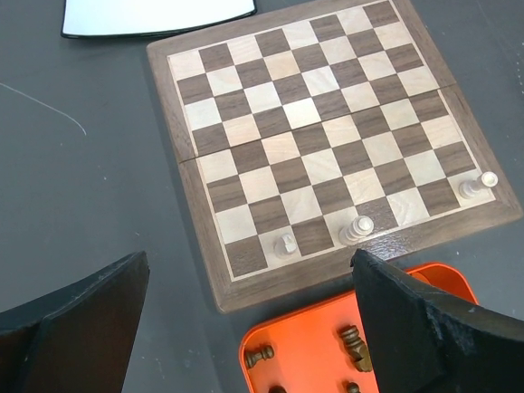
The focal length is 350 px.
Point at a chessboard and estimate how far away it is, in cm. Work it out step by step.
Pixel: (319, 115)
Edge pixels: (182, 179), (461, 94)
Size in pixels = sqrt((461 - 182)^2 + (179 - 94)^2) = 292 px
Real size: about 28.8 cm
Depth = focal length * real size / size in pixels = 350 * 28.8 / 292 = 34.5 cm
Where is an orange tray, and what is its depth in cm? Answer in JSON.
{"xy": [310, 364], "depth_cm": 30.5}
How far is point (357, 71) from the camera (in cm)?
35.7
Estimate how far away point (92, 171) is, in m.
0.36
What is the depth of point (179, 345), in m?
0.31
